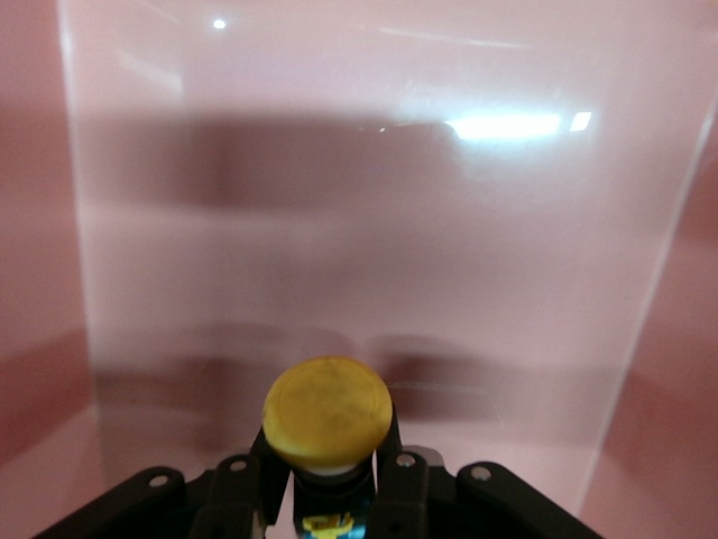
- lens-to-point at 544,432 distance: 7.0 inches.
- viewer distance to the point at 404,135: 5.8 inches.
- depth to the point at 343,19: 5.4 inches.
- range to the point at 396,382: 7.0 inches.
